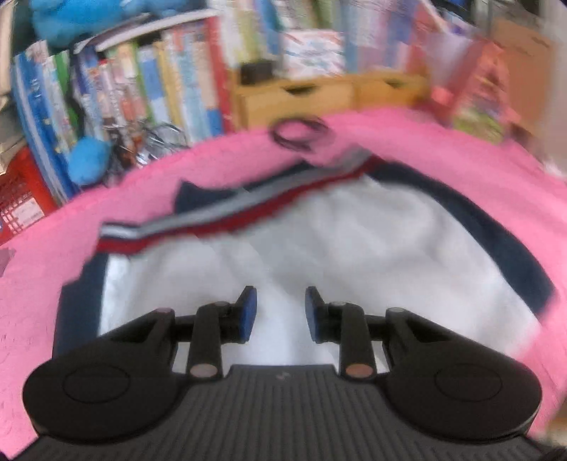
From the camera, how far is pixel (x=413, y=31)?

roughly 46.3cm

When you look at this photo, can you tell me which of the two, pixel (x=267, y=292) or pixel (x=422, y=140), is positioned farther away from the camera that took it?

pixel (x=422, y=140)

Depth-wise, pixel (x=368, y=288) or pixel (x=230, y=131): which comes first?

pixel (x=368, y=288)

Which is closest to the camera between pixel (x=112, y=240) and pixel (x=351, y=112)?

pixel (x=112, y=240)

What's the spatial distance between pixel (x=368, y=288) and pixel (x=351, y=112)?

roughly 39.6cm

